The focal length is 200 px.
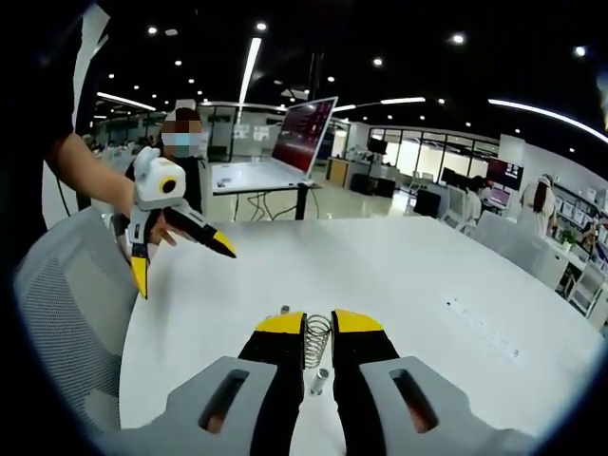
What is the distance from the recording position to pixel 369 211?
3741 millimetres

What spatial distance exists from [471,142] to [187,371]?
640.2cm

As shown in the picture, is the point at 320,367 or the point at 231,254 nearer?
the point at 320,367

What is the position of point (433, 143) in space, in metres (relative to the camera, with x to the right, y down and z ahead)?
(3.528, -2.323, 4.742)

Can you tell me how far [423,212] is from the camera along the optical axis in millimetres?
4147

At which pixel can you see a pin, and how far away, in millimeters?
(320, 381), 154 millimeters

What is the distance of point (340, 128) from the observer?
17.131 ft

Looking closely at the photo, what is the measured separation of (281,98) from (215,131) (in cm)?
209.7

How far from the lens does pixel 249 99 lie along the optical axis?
466.7cm

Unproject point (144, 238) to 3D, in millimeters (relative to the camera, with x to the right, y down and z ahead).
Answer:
(-216, 19, 194)

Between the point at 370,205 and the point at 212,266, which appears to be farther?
the point at 370,205

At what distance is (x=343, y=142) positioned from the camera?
5323 millimetres

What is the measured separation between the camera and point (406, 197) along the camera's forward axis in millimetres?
5251

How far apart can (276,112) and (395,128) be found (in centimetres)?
352.3

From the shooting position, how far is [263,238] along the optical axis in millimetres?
524

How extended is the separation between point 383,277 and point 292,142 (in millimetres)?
496

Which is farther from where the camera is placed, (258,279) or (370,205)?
(370,205)

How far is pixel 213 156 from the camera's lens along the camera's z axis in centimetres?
491.9
